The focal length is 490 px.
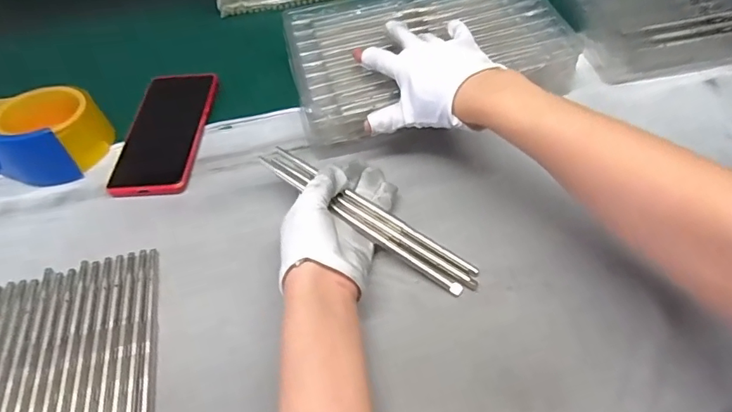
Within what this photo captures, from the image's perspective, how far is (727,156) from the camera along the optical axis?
42.6 centimetres

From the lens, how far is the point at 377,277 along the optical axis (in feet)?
1.339

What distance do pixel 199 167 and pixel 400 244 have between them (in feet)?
0.738

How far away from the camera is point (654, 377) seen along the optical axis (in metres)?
0.335

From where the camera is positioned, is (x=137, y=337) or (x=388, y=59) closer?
(x=137, y=337)

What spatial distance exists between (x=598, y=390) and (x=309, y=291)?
218 millimetres

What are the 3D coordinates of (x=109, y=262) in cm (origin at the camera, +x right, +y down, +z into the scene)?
(-22.1, 4.9, 45.0)

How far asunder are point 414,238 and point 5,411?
1.080 ft

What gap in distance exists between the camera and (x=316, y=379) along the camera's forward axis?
0.322 meters

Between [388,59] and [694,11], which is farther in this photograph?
[694,11]

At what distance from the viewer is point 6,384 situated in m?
0.397

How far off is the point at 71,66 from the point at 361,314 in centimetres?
85.8

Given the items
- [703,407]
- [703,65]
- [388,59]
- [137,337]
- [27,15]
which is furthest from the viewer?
[27,15]

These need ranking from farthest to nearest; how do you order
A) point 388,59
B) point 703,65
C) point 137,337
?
1. point 703,65
2. point 388,59
3. point 137,337

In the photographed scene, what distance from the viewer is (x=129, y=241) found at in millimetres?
459

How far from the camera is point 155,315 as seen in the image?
1.364 feet

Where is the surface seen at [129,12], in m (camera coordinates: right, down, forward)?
(-0.455, -0.379, 0.988)

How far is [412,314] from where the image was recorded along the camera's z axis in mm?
384

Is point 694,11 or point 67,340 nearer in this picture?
point 67,340

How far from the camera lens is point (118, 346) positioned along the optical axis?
40.3cm

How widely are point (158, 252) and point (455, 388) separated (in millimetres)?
282

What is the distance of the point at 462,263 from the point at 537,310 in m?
0.069

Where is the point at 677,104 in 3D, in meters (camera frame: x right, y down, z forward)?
(0.325, -0.106, 0.474)
